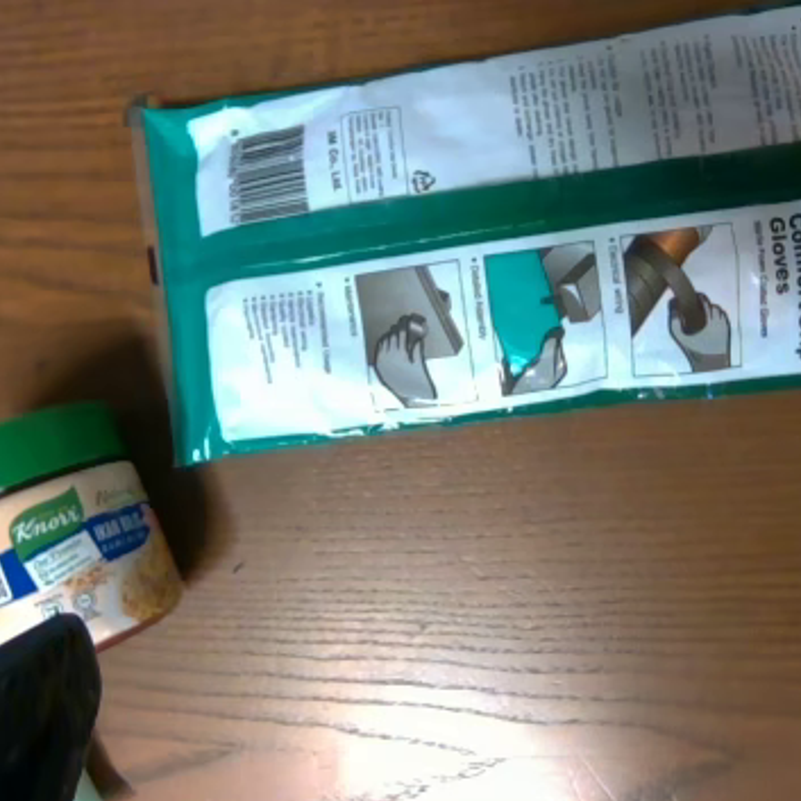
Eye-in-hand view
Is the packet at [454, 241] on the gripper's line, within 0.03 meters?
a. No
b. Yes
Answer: b
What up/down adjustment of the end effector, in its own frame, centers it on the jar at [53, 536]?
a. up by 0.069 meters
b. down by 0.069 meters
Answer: b
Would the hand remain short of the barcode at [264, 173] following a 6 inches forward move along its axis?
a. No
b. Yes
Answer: b
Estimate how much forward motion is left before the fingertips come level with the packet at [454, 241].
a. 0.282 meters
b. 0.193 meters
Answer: b
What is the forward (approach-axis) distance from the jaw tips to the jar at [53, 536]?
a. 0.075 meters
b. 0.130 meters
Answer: b
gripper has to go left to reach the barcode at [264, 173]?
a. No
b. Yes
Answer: b
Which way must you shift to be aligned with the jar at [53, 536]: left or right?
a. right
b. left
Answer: b
